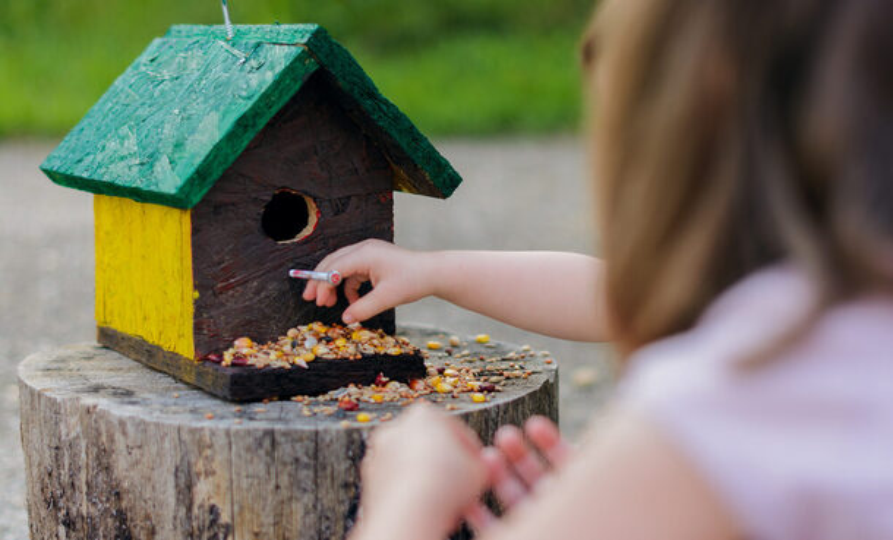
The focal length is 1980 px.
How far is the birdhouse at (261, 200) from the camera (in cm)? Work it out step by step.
Opposite edges: (44, 174), (462, 177)
Actual size ≈ 27.0 cm
Size in the image = sqrt((462 - 44)^2 + (177 - 174)^2) = 418 px
Depth = focal length * actual size / size in the image = 1980 * 27.0 / 418 = 127.9 cm
